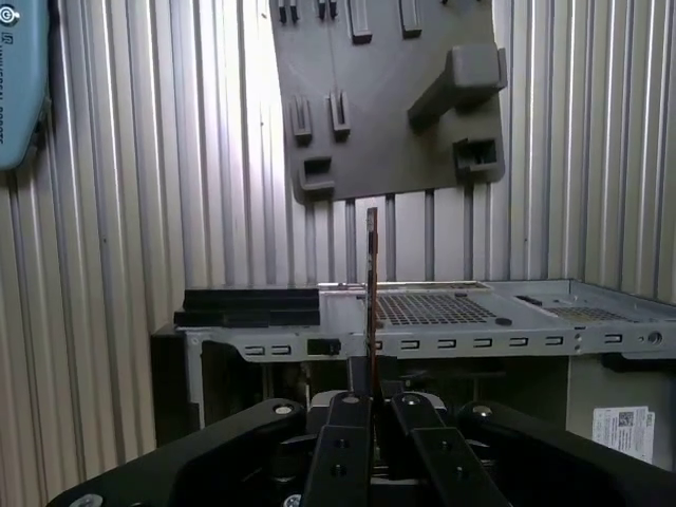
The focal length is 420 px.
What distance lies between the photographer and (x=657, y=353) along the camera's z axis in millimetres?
257

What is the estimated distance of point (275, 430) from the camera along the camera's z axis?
0.356ft

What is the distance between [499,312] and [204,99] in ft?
1.04

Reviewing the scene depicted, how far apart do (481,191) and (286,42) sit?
23.2 cm

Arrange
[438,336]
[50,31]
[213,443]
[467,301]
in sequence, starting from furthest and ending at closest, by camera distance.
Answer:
[50,31]
[467,301]
[438,336]
[213,443]

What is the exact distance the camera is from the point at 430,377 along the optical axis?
0.873 feet

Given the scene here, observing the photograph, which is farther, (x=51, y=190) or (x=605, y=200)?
(x=605, y=200)

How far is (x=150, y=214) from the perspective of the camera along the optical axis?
39.6 cm

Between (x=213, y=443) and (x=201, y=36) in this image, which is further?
(x=201, y=36)

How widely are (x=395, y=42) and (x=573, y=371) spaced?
0.31 metres

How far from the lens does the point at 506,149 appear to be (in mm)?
409

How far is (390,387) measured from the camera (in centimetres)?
14.0

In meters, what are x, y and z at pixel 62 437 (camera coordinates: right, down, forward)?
(-0.275, 0.179, 0.411)

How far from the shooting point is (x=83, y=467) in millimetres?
415

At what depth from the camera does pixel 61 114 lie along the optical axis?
38.4cm

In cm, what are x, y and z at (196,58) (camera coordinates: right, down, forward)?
(-13.2, -18.6, 38.6)

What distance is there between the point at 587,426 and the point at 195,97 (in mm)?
414
